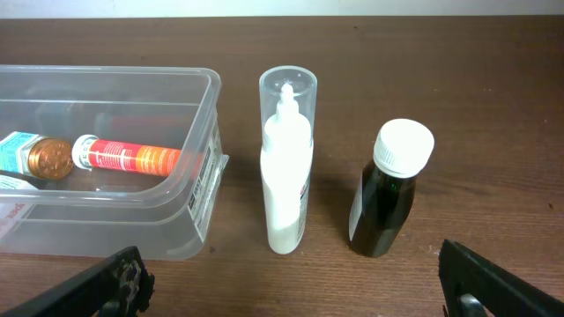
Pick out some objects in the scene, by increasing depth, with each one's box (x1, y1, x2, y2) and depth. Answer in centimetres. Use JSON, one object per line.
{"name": "white spray bottle", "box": [259, 66, 316, 254], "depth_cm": 14.2}
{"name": "clear plastic container", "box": [0, 66, 227, 260], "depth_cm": 16.8}
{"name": "dark bottle with white cap", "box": [349, 119, 434, 257], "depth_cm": 17.9}
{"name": "bottle with brown cap", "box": [0, 132, 74, 180], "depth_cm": 25.9}
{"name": "red and orange tube", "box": [72, 135, 181, 177], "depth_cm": 26.6}

